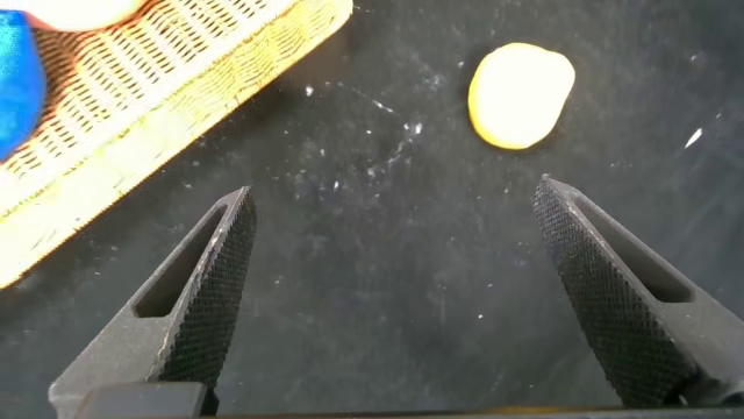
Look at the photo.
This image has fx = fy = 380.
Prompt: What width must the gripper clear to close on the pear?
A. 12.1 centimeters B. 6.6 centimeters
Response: B

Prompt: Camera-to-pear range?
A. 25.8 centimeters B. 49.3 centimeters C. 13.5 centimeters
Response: A

